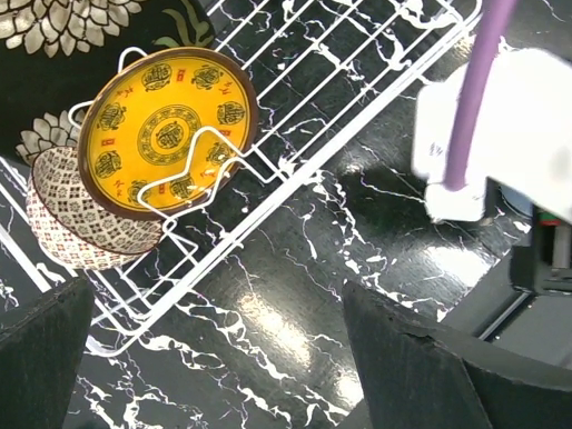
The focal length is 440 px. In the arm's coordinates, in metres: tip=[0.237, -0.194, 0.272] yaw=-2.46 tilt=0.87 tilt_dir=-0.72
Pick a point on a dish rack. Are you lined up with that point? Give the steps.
Dish rack: pixel (131, 302)
Where the gripper would land, going straight down: (275, 246)
Error right in the picture ≈ -0.144 m
Error up in the picture ≈ -0.061 m
Picture right, in the arm's axes = (cos(yaw), sin(yaw)) = (cos(-2.46), sin(-2.46)) = (-0.777, -0.630)
Picture up, in the arm's axes = (-sin(yaw), cos(yaw)) = (0.630, -0.777)
Move = error right · picture right + error up · picture up = -0.144 · (-0.777, -0.630) + (-0.061) · (0.630, -0.777) = (0.073, 0.138) m
Target = tip + move = (0.237, -0.194) + (0.073, 0.138) = (0.310, -0.056) m
Length of the move = √(0.073² + 0.138²) = 0.156 m
Lined up (within 0.02 m)? 0.156 ≥ 0.02, so no
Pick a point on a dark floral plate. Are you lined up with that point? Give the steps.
Dark floral plate: pixel (13, 41)
Where the gripper would land, going straight down: (275, 246)
Error right in the picture ≈ -0.170 m
Error up in the picture ≈ 0.144 m
Picture right, in the arm's axes = (cos(yaw), sin(yaw)) = (cos(-2.46), sin(-2.46)) = (-0.777, -0.630)
Picture up, in the arm's axes = (-sin(yaw), cos(yaw)) = (0.630, -0.777)
Move = error right · picture right + error up · picture up = -0.170 · (-0.777, -0.630) + 0.144 · (0.630, -0.777) = (0.223, -0.005) m
Target = tip + move = (0.237, -0.194) + (0.223, -0.005) = (0.460, -0.199) m
Length of the move = √(0.223² + (-0.005)²) = 0.223 m
Lined up (within 0.02 m)? 0.223 ≥ 0.02, so no
